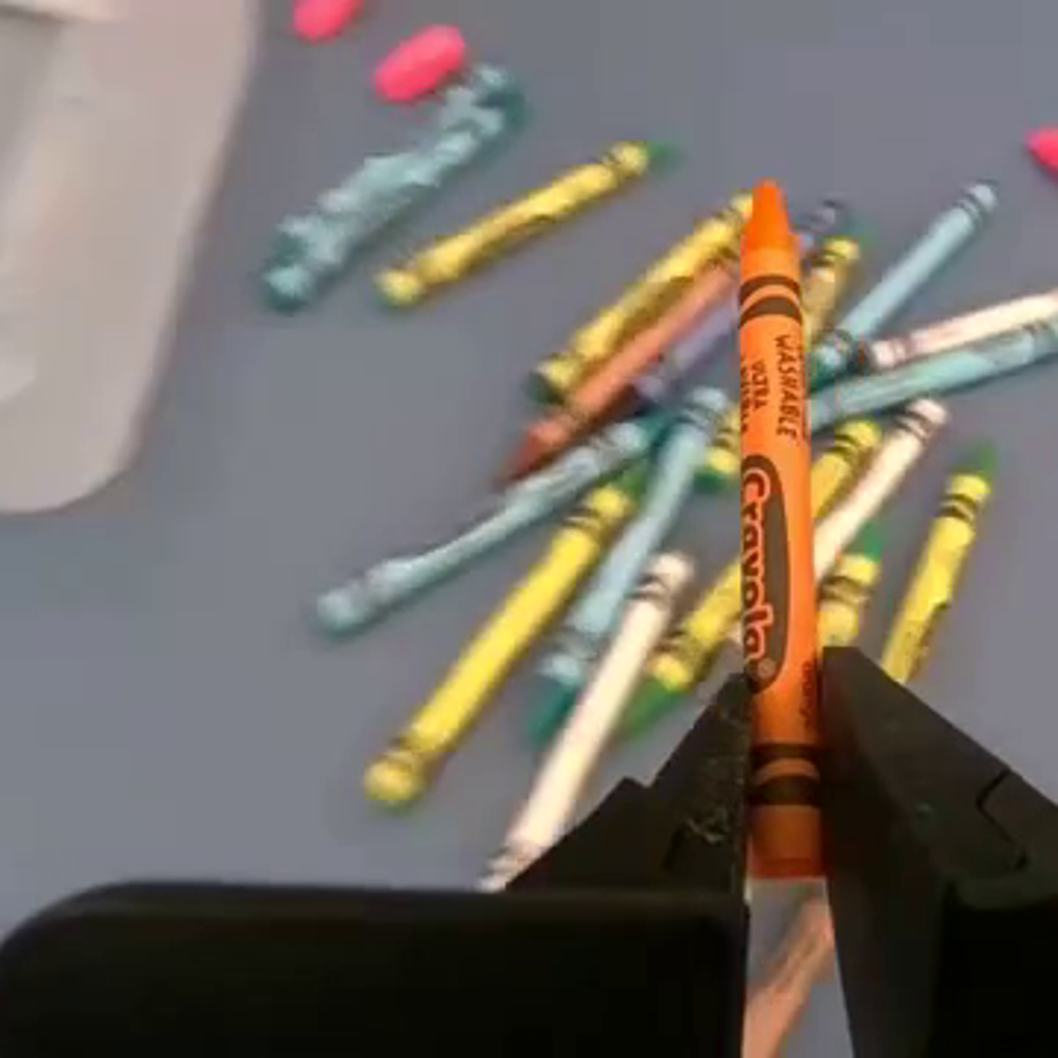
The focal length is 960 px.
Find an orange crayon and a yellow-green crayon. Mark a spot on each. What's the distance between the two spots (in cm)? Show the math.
Orange crayon: pixel (774, 395), depth ≈ 11.6 cm
Yellow-green crayon: pixel (401, 774), depth ≈ 17.9 cm
Difference across the image ≈ 8.8 cm
Depth difference = 17.9 − 11.6 = 6.3 cm
Straight-line distance = √(difference across the image² + depth difference²) = √(8.8² + 6.3²) = 10.8 cm
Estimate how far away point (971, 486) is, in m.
0.213
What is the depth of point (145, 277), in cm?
21.2
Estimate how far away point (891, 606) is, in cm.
20.5
